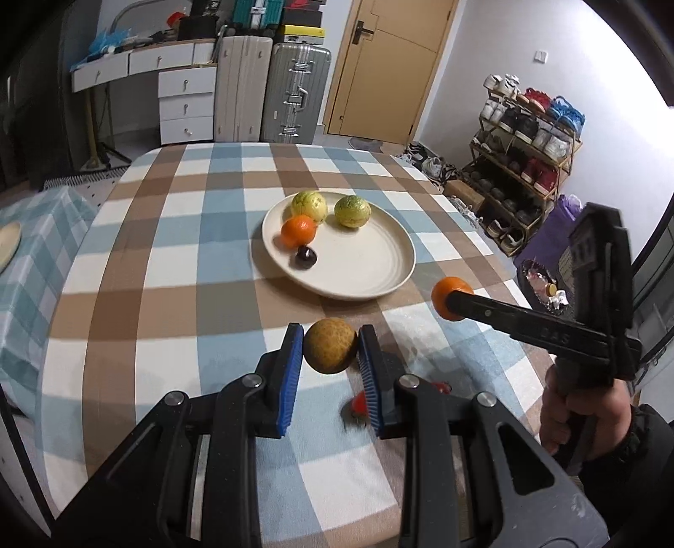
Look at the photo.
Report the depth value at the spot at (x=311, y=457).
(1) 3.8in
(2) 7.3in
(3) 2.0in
(2)
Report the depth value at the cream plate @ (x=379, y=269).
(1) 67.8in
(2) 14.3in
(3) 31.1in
(2)
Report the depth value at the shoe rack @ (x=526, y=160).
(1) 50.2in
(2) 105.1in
(1)
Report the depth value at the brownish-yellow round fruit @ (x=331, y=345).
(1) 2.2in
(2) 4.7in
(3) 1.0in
(2)
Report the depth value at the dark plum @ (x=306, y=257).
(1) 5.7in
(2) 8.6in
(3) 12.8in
(3)
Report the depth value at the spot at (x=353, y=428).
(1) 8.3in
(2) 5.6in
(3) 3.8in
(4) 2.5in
(1)
